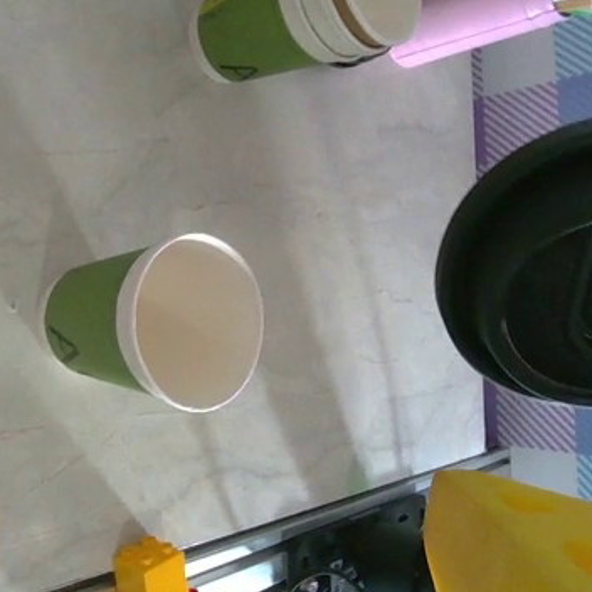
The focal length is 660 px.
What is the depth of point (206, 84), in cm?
48.8
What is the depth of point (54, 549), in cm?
38.1
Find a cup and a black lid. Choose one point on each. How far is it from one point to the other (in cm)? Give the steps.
Cup: pixel (162, 322), depth ≈ 39.3 cm
Black lid: pixel (569, 315), depth ≈ 17.1 cm
Difference across the image ≈ 12.2 cm
Depth difference = 39.3 - 17.1 = 22.2 cm
Distance = sqrt(difference across the image^2 + depth difference^2) = sqrt(12.2^2 + 22.2^2) = 25.3 cm
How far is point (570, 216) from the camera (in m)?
0.158
